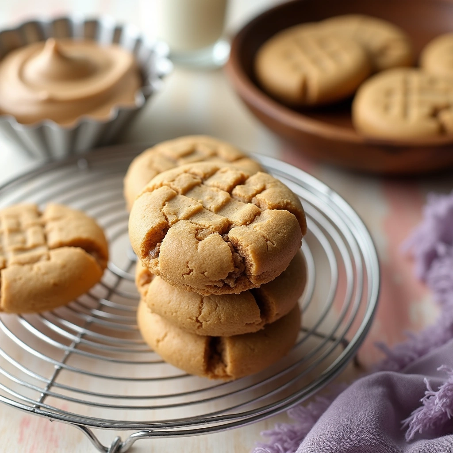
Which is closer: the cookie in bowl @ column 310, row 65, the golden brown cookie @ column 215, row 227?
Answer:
The golden brown cookie.
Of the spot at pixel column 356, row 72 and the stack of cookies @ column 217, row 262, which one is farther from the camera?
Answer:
The spot at pixel column 356, row 72.
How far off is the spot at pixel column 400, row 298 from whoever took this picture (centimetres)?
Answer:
35.6 centimetres.
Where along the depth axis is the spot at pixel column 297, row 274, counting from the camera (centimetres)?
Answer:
30.0 centimetres.
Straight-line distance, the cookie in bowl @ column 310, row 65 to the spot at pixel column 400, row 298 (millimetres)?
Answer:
155 millimetres.
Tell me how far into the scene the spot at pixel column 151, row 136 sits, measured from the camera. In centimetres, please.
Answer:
45.3 centimetres.
